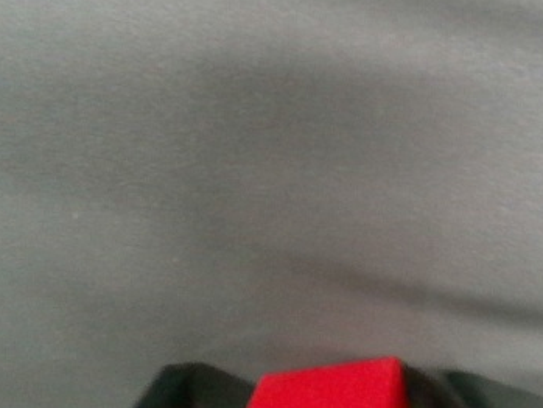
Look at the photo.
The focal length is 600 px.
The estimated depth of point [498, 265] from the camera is 13.1 centimeters.
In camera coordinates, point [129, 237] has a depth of 15.0 centimeters.
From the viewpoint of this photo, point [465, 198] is 12.8 centimeters away.
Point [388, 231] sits 13.5 centimeters from the camera.
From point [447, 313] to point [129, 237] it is 7.8 centimeters.
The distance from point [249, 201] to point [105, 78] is 4.3 centimeters.
